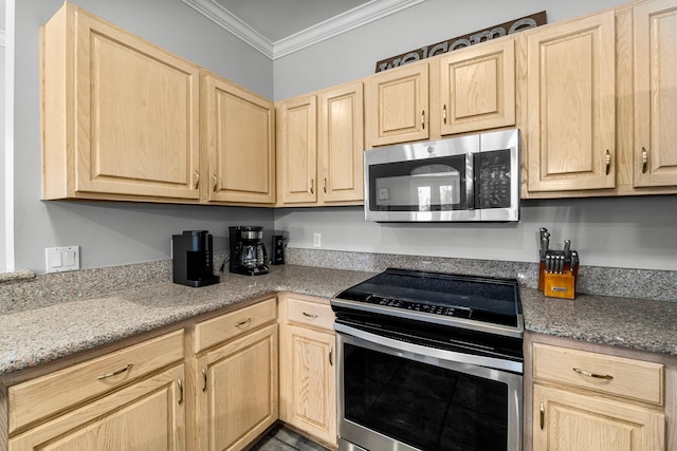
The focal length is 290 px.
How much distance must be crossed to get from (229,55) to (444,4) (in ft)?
5.20

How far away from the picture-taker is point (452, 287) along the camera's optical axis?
5.31 feet

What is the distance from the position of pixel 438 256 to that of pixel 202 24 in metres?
2.29

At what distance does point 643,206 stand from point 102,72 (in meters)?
2.55

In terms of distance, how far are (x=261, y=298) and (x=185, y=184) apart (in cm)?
75

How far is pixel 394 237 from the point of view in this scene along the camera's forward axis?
2.06 m

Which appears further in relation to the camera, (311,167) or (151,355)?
(311,167)

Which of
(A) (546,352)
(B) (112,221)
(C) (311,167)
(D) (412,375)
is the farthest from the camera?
(C) (311,167)

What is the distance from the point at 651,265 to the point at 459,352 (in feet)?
3.58

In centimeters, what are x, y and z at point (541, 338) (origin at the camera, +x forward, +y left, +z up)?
(108, -75, -42)

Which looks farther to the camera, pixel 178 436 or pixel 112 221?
pixel 112 221

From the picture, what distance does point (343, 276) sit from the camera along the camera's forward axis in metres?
2.00

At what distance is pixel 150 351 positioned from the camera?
3.71 ft

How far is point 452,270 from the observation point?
1851 mm

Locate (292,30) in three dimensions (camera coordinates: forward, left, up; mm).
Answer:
(2393, 376, 1600)

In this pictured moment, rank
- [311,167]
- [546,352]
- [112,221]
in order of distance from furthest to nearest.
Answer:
[311,167]
[112,221]
[546,352]

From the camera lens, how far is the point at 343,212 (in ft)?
7.45

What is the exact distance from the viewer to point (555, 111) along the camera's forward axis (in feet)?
4.29

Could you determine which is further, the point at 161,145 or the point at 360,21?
the point at 360,21

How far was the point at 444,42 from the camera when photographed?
1864 mm

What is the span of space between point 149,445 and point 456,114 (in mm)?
2001

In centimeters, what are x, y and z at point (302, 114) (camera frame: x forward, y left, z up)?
(204, 25, 77)

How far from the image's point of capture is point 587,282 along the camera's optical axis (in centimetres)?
150
